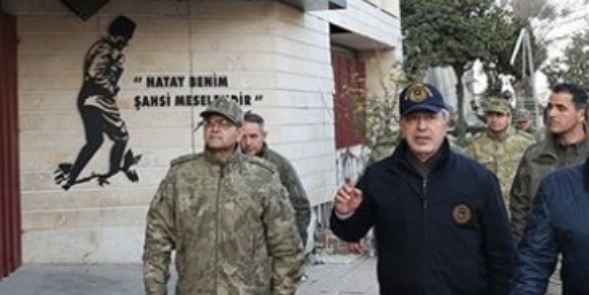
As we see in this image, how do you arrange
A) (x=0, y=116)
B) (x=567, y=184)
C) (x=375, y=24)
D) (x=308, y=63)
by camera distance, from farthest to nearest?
(x=375, y=24)
(x=308, y=63)
(x=0, y=116)
(x=567, y=184)

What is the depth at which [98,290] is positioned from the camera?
6959 millimetres

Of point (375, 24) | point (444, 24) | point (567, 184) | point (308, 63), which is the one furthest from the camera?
point (444, 24)

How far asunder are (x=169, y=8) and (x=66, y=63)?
145 centimetres

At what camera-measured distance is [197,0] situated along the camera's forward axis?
8.97 metres

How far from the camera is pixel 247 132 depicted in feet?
16.5

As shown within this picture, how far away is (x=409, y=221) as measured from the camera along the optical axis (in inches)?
125

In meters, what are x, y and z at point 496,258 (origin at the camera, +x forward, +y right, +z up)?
(3.18, 0.80, -0.46)

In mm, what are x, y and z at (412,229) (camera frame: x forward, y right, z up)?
(3159, 473, -344)

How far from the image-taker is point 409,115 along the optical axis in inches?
127

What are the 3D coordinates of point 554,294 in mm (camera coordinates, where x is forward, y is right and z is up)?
(4126, 1330, -778)

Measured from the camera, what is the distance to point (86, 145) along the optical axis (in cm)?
835

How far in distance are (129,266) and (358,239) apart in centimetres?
541

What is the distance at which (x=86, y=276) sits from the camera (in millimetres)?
7530

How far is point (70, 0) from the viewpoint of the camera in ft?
26.3

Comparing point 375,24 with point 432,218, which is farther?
point 375,24

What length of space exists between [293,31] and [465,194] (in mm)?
7262

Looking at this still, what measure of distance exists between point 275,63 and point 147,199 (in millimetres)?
2410

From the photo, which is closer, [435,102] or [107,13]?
[435,102]

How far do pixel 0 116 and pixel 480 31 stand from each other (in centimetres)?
1754

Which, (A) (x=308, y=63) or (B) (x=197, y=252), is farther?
(A) (x=308, y=63)

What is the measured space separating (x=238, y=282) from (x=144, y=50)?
19.3 ft

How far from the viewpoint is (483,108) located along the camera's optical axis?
513cm
